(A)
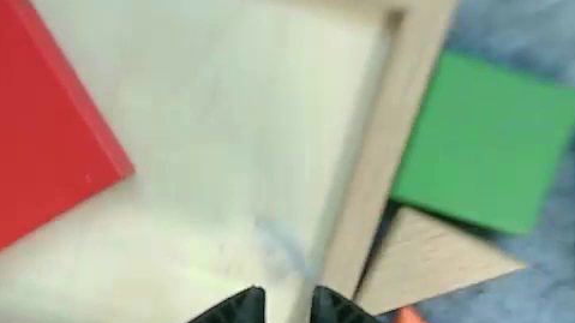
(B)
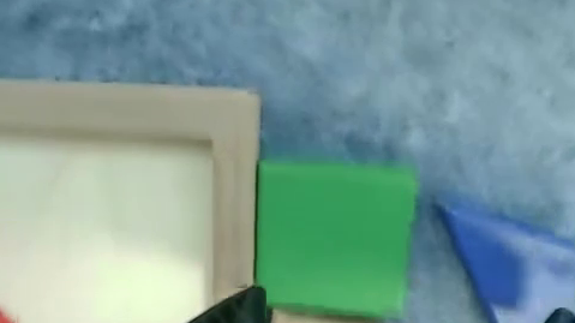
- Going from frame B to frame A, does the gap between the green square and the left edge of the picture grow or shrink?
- grow
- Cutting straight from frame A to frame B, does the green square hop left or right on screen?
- left
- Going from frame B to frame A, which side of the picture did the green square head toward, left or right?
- right
